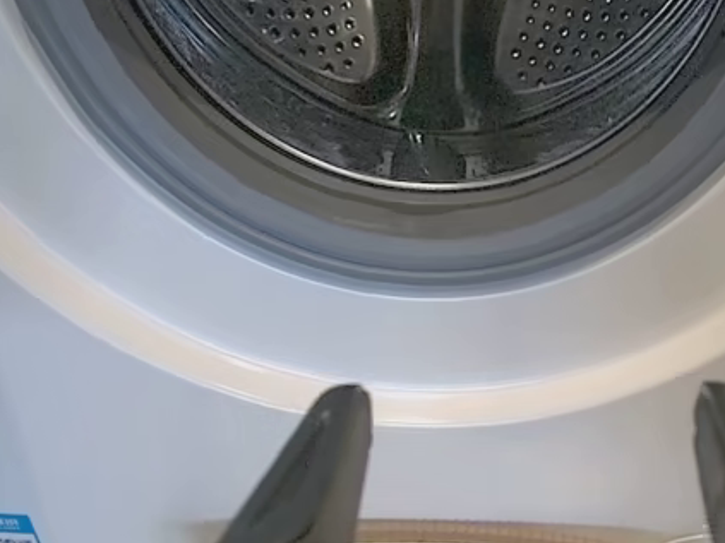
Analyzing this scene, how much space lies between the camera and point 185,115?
408mm

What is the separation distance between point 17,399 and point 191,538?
0.13m

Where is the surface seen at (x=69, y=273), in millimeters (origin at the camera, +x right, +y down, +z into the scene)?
(-137, 1, 441)

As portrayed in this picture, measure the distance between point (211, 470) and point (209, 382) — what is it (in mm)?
68

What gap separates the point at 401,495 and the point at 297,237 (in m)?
0.17

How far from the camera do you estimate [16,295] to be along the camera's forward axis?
0.44 meters

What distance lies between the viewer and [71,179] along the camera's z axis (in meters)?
0.42

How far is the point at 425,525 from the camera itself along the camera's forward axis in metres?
0.50

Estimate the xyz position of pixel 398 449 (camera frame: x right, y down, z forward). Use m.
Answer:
(0.021, 0.100, 0.473)

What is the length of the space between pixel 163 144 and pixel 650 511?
13.28 inches

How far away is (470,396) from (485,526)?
0.323ft

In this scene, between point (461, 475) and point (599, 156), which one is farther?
point (461, 475)

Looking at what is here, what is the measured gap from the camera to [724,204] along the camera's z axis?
0.38 metres

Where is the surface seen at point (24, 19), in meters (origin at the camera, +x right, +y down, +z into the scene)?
(-0.134, -0.102, 0.373)

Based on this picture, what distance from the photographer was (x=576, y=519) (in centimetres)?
49.2

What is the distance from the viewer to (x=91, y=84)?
388 mm

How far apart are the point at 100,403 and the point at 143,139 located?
15.2 cm

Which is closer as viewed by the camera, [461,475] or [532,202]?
[532,202]

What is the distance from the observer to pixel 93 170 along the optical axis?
413 mm

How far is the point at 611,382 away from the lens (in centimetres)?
43.2

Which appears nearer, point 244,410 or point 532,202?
point 532,202
